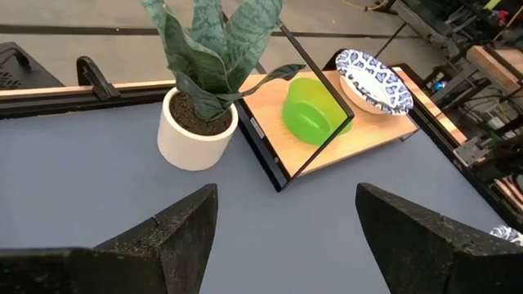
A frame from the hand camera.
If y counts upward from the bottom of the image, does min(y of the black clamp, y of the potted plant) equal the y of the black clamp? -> no
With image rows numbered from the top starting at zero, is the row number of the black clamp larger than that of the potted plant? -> no
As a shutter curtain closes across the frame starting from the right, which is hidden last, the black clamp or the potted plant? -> the black clamp
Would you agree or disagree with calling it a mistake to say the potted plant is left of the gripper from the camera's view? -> disagree
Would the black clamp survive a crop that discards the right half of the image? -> yes
